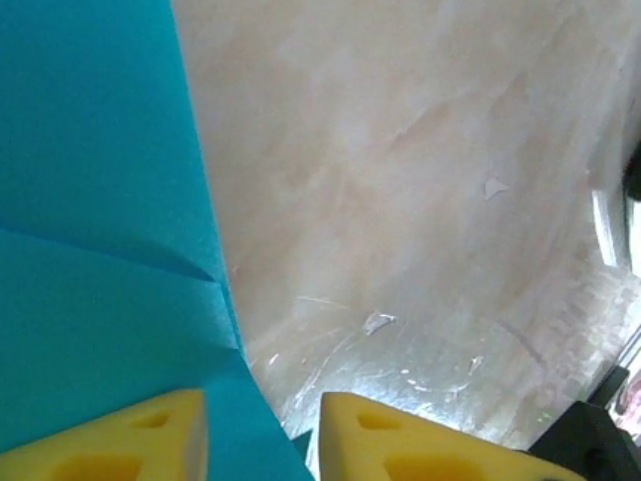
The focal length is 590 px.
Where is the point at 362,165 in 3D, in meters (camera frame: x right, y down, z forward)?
(0.008, -0.014, 0.111)

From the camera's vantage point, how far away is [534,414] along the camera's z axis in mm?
312

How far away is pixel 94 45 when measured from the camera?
0.199 feet

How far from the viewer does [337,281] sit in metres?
0.119

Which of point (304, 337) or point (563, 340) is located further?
point (563, 340)

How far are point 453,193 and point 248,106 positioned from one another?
7.6 centimetres

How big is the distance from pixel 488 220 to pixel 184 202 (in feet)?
0.363

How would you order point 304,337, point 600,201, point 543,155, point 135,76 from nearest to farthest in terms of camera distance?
point 135,76, point 304,337, point 543,155, point 600,201

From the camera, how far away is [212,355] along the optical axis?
0.308 feet

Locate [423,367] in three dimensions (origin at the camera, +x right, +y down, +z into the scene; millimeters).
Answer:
(29, 36, 173)

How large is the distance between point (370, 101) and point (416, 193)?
32mm

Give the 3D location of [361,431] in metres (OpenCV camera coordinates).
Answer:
(0.005, 0.025, 0.078)

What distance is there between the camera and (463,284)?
0.173m

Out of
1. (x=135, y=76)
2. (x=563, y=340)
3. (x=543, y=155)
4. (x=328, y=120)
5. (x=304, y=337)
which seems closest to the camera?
(x=135, y=76)

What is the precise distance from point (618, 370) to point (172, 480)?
47.3 cm

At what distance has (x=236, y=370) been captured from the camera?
10.0 cm

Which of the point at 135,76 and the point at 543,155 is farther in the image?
the point at 543,155

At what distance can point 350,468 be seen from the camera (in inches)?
2.75

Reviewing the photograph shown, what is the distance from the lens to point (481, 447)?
7.6cm

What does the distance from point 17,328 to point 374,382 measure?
0.101 metres

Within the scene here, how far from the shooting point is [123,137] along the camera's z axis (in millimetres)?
68

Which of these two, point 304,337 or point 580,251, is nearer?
point 304,337

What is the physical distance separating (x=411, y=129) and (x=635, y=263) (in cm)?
26.8
